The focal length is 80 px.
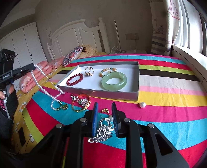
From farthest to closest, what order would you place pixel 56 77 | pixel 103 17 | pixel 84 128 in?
pixel 103 17, pixel 56 77, pixel 84 128

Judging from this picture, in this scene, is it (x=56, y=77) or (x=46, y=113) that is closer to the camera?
(x=46, y=113)

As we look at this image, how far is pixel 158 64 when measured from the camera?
299 millimetres

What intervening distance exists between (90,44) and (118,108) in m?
1.23

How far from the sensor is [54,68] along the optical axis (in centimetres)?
120.9

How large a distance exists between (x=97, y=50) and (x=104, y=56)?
73.2 cm

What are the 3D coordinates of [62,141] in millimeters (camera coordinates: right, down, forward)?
(-39, 53, 54)

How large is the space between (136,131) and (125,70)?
265mm

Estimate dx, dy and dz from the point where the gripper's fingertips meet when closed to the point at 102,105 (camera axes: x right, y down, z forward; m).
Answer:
(-0.005, 0.015, 0.066)

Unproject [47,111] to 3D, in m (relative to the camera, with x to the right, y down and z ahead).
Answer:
(-0.198, 0.089, 0.215)

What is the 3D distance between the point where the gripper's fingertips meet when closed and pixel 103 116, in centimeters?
5.2

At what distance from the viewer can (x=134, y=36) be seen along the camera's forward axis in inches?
34.47

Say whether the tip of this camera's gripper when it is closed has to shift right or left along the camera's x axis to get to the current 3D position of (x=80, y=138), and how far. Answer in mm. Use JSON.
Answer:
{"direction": "left", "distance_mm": 21}

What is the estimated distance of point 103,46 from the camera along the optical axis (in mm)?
1095

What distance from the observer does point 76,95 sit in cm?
25.0

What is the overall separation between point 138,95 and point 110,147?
0.404 feet

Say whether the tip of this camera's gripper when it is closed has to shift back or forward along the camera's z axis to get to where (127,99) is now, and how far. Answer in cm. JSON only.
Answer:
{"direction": "forward", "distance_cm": 5.6}

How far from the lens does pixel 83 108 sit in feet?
0.62

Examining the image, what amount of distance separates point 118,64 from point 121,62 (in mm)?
15

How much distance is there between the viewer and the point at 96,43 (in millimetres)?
1109

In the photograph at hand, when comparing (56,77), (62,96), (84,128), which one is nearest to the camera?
(84,128)

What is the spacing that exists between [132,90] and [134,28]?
1.03 meters

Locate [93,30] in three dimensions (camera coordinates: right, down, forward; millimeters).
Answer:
(-164, -820, 982)

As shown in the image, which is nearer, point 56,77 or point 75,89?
point 75,89

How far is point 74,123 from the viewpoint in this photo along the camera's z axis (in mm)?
72

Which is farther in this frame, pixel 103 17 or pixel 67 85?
pixel 103 17

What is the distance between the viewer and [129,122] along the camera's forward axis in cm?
7.5
